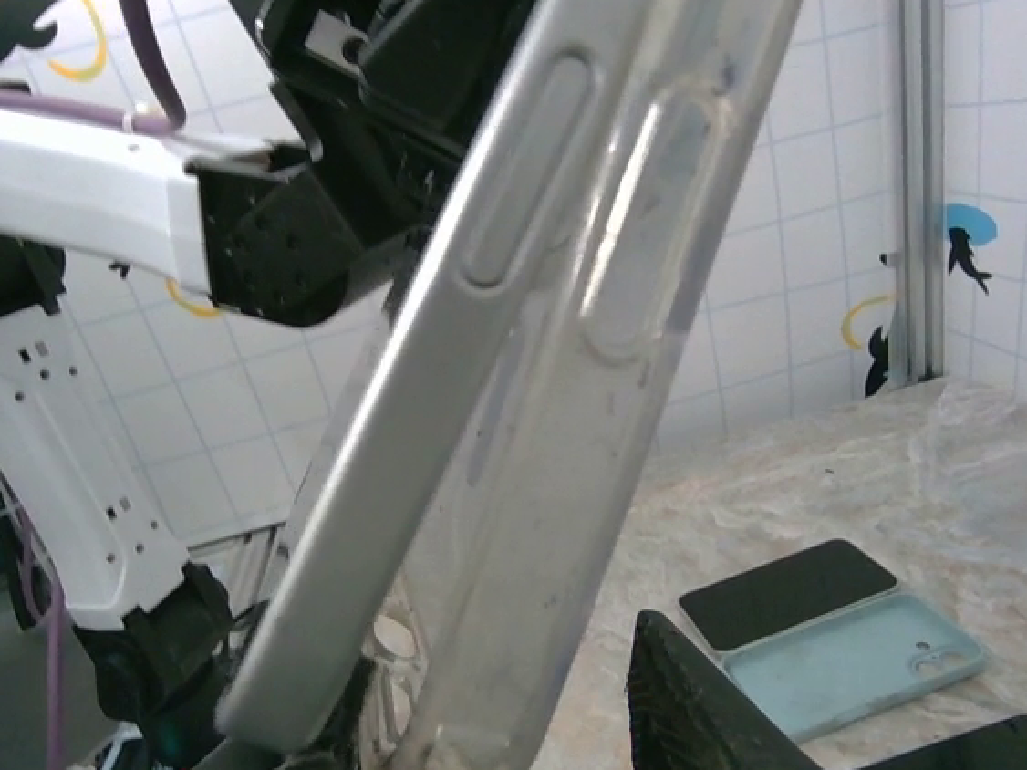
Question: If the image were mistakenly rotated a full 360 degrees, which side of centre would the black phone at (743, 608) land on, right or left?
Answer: right

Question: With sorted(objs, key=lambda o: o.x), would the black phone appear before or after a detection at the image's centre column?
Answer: after

